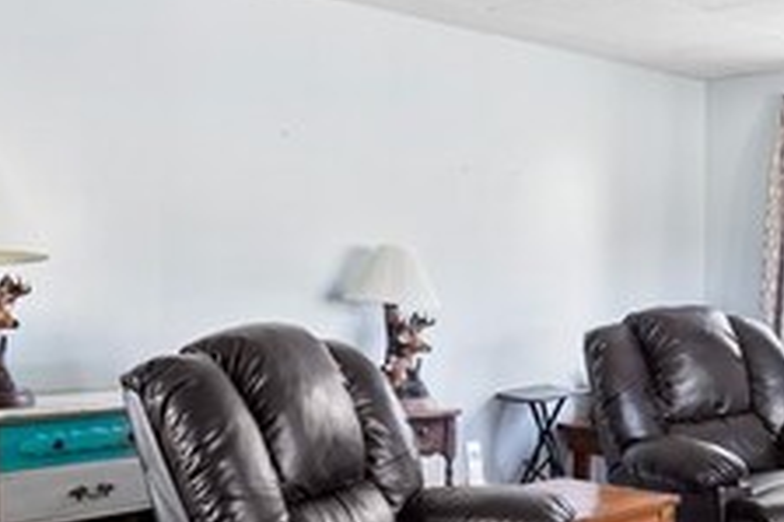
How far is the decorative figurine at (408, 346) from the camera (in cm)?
475.8
